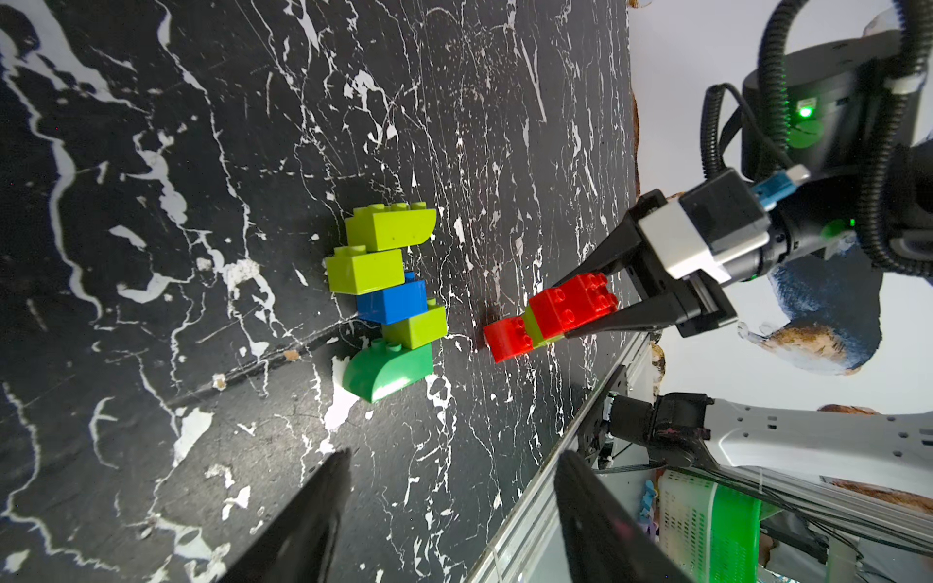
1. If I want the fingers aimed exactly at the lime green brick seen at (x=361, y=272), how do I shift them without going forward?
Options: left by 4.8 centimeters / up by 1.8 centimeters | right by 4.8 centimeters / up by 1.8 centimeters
left by 4.8 centimeters / up by 1.8 centimeters
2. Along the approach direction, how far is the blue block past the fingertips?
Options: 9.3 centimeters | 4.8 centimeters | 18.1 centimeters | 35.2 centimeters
9.3 centimeters
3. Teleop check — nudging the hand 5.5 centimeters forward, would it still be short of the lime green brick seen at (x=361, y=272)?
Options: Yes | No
Yes
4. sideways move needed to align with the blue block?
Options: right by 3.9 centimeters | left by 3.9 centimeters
left by 3.9 centimeters
